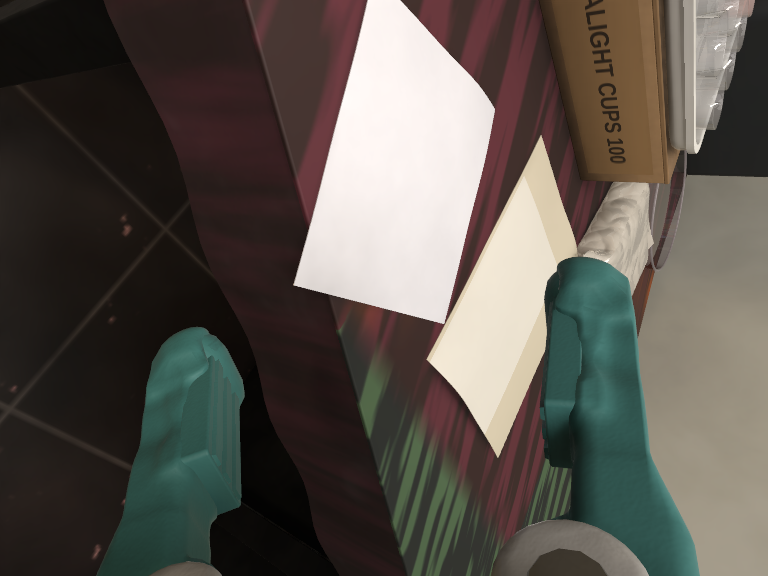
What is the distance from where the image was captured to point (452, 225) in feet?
0.764

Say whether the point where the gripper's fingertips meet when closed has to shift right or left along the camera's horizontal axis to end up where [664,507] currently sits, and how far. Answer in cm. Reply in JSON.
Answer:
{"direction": "right", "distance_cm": 3.5}

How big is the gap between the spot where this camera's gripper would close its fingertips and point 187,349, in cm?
4.4

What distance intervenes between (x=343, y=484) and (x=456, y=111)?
17.6cm

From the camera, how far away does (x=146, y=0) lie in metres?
0.155

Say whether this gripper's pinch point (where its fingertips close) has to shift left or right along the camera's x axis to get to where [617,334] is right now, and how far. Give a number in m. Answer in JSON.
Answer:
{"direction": "right", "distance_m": 0.042}

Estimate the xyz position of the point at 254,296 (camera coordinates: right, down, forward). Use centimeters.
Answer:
(-5.1, 0.3, 20.5)

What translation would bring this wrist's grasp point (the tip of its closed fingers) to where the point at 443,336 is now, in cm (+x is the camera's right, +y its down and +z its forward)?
(2.8, 1.3, 12.0)

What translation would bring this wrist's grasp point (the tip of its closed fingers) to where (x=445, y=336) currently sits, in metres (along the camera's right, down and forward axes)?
(0.029, 0.013, 0.121)

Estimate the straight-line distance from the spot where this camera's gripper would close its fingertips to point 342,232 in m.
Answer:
0.062

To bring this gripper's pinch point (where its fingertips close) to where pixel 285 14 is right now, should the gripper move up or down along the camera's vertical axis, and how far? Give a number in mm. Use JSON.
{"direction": "up", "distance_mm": 86}

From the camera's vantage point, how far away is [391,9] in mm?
178

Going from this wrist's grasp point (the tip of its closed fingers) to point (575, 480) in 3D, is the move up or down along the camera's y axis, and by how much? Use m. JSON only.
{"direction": "down", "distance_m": 0.017}

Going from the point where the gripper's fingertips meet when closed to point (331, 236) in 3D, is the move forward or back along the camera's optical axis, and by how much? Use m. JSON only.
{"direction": "forward", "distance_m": 0.050}

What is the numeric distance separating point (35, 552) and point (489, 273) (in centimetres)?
76.0

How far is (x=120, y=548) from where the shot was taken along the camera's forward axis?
7.9 cm

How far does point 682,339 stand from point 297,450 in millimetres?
577

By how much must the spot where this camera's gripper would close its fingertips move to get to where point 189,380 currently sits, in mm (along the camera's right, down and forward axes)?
(-41, 9, -14)

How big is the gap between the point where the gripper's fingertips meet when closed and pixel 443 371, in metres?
0.128

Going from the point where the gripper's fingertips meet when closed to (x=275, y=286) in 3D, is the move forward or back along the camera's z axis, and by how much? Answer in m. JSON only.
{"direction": "forward", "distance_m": 0.070}
